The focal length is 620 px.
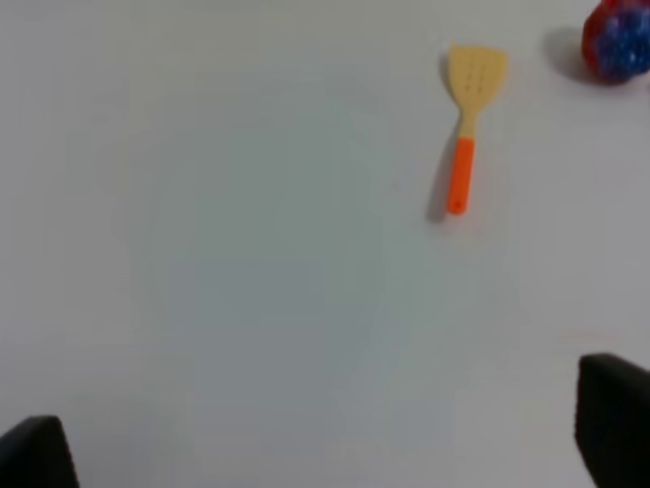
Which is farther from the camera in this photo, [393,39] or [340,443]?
[393,39]

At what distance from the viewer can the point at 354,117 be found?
18.25 inches

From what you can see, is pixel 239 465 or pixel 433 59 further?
pixel 433 59

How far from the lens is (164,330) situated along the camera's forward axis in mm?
367

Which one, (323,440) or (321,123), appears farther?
(321,123)

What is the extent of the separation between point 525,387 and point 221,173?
24.2cm

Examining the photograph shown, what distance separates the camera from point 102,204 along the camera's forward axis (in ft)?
1.387

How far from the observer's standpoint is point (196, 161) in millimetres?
443

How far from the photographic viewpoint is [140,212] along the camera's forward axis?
1.371 ft

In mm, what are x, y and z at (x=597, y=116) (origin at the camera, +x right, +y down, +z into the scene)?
(201, -91, 458)

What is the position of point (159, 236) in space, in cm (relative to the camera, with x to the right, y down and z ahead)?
(-10.8, -0.3, 40.7)

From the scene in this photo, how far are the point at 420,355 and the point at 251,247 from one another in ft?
0.419

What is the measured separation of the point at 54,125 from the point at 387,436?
1.086 feet

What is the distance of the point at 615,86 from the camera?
1.553 feet

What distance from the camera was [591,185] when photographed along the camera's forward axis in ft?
1.383

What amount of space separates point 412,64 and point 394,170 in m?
0.113

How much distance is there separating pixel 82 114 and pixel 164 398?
0.793 feet

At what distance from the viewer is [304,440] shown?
32.7 centimetres

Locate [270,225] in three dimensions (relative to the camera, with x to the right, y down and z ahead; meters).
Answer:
(-0.035, -0.010, 0.409)

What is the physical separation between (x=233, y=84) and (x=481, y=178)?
0.206 meters

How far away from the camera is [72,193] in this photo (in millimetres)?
429
